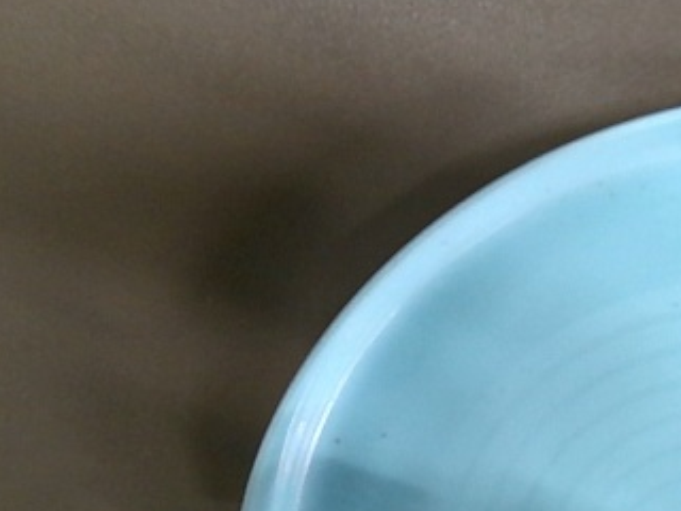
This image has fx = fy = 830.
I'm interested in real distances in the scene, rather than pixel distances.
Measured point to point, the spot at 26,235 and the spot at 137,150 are 2.5 centimeters apart.
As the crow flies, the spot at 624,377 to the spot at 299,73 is 8.1 centimeters.
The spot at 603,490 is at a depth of 15.7 centimeters.
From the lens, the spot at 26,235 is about 14.6 centimeters away.
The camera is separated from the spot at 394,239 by 14.6 centimeters.
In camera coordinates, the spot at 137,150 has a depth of 14.2 centimeters.
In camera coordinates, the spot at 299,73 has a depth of 13.8 centimeters.
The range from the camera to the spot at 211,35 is 13.7 centimeters.
